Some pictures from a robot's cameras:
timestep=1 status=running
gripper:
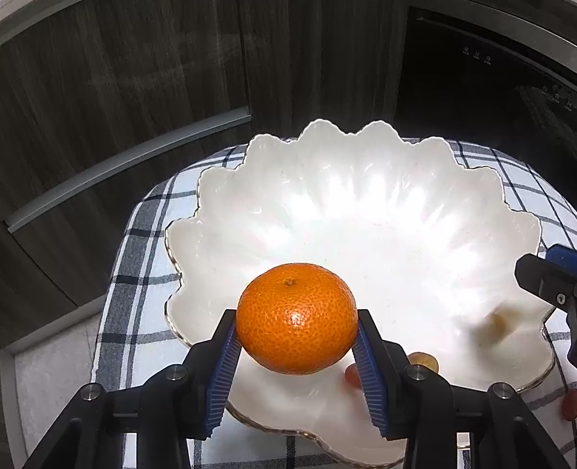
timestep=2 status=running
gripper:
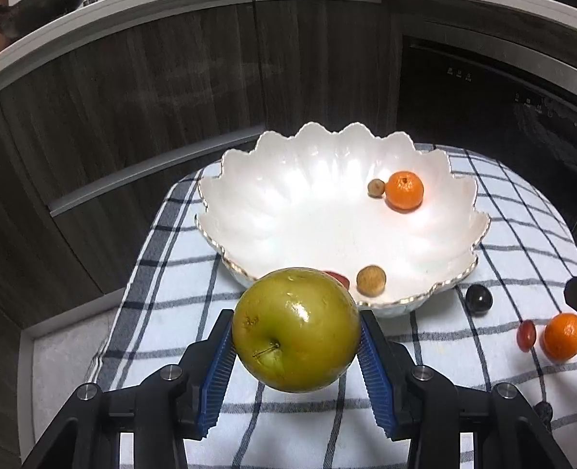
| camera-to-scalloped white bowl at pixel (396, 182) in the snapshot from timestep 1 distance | 11.0 inches. |
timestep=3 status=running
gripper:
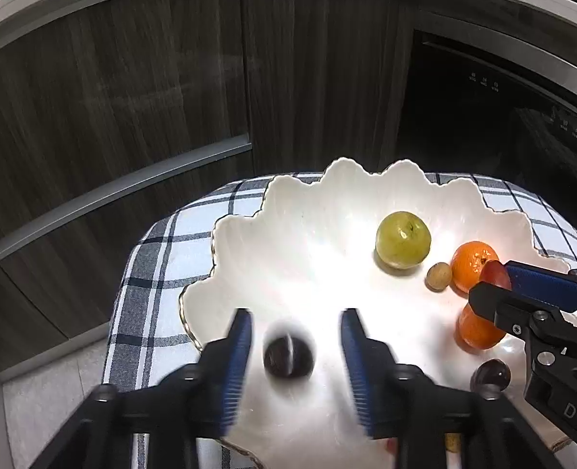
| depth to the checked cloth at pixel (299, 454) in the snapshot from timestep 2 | 6.3 inches. |
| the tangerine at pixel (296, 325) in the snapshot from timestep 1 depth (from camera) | 3.7 inches. |
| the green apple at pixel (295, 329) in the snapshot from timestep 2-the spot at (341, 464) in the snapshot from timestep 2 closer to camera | The green apple at pixel (295, 329) in the snapshot from timestep 2. |
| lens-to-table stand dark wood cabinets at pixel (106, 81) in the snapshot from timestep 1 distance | 15.1 inches. |
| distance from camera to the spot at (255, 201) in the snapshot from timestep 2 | 13.4 inches. |
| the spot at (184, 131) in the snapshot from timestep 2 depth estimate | 24.3 inches. |
